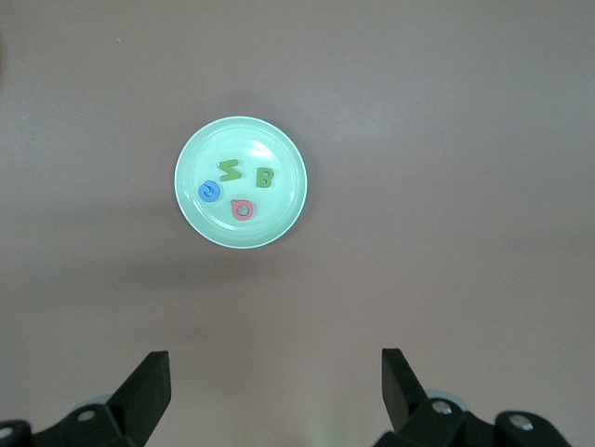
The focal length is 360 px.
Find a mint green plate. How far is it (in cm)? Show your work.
Position in the image: (240, 182)
Endpoints: (240, 116), (240, 248)
Size in the image = 248 - 116 = 132 px
True size ~ 19.7 cm
Depth = focal length * true size / size in the image = 360 * 19.7 / 132 = 53.7 cm
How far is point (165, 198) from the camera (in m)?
0.562
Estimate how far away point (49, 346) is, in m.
0.600
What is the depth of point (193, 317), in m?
0.602
